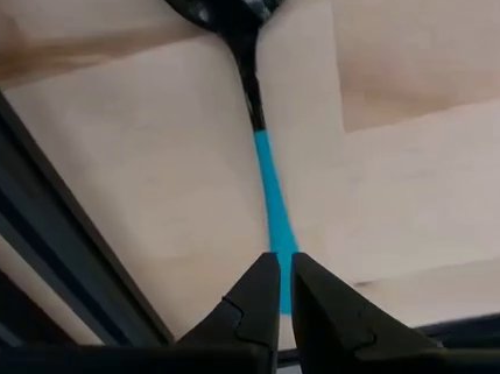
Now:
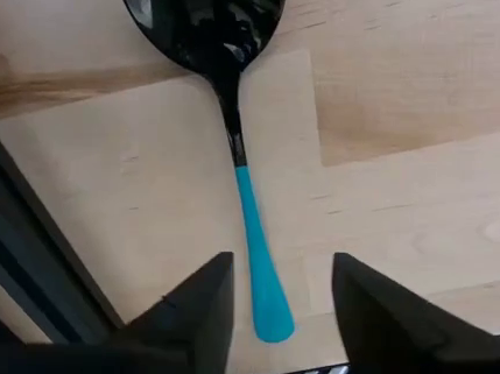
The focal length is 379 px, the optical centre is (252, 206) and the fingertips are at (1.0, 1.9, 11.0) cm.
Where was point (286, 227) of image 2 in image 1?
[305, 195]
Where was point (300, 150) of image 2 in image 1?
[322, 115]
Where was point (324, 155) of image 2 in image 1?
[346, 120]
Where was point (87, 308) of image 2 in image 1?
[109, 281]
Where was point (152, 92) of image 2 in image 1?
[165, 54]
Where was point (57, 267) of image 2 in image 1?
[76, 239]
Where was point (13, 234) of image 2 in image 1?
[31, 206]
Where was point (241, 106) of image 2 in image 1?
[259, 67]
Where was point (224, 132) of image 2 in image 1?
[242, 96]
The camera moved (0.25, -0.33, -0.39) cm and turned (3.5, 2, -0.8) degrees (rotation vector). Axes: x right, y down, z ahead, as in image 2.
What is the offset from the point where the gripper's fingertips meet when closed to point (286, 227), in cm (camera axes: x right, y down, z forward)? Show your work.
Match in image 1: (305, 195)
Lens distortion: small
Corrected for the turn = (305, 195) rotated by (-3.5, -2, 0.8) degrees = (292, 219)
Disparity in y = 219 - 227 = -8 px, too small to triangulate
Depth ≈ 17.4 cm
Right of the camera = (x - centre x) · depth / focal length = (286 - 252) · 17.4 / 379 = 1.6 cm
Down from the camera = (y - centre y) · depth / focal length = (227 - 206) · 17.4 / 379 = 1.0 cm
Offset = (right, down, depth) - fingertips = (1.6, 1.0, 17.4) - (1.0, 1.9, 11.0) = (0.6, -0.9, 6.4) cm
Would the fingertips close on that exact spot? no
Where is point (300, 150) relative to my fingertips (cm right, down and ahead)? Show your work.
Match in image 1: (322, 115)
Lens distortion: small
Corrected for the turn = (322, 115) rotated by (-3.5, -2, 0.8) degrees = (309, 140)
Disparity in y = 140 - 150 = -10 px
Pixels from centre = 140 - 206 = -66 px
Depth = (focal length · move down - pixels from centre · move ahead) / disparity = (379 · (-0.33) - (-66) · (-0.39)) / (-10) = (-125.07 - 25.74) / (-10) = -150.81 / (-10) = 15.1 cm
Right of the camera = (x - centre x) · depth / focal length = (300 - 252) · 15.1 / 379 = 1.9 cm
Down from the camera = (y - centre y) · depth / focal length = (150 - 206) · 15.1 / 379 = -2.2 cm
Offset = (right, down, depth) - fingertips = (1.9, -2.2, 15.1) - (1.0, 1.9, 11.0) = (0.9, -4.1, 4.1) cm
Would the fingertips close on that exact spot? no
